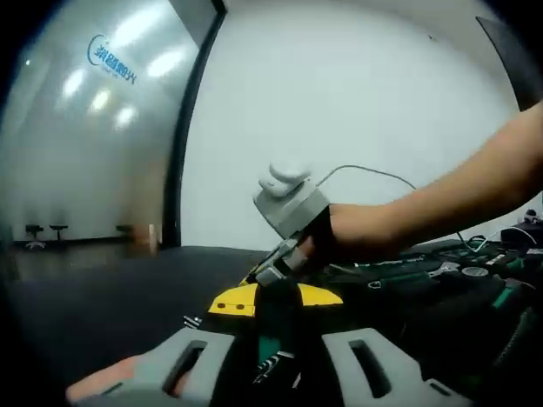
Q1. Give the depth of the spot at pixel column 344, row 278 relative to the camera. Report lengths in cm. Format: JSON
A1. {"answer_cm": 22.9}

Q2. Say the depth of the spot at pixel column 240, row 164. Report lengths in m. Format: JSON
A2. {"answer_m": 0.659}

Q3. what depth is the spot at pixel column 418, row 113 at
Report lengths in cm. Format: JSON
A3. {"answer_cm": 58.1}

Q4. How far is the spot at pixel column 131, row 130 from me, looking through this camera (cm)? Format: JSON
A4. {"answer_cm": 42.3}

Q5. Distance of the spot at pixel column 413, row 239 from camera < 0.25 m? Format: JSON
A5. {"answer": true}

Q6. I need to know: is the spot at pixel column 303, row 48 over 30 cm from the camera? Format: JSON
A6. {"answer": true}

